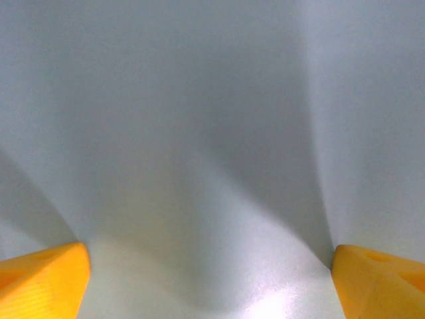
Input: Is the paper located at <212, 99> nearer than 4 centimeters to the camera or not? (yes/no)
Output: no
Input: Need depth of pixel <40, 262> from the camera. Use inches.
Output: Its depth is about 3.0 inches.
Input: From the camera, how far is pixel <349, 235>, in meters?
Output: Roughly 0.090 meters.
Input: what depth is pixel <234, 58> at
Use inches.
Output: Approximately 3.1 inches.
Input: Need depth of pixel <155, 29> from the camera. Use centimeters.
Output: Somewhere near 7.7 centimeters.
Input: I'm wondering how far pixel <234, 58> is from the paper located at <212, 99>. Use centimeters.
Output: Somewhere around 1.4 centimeters.
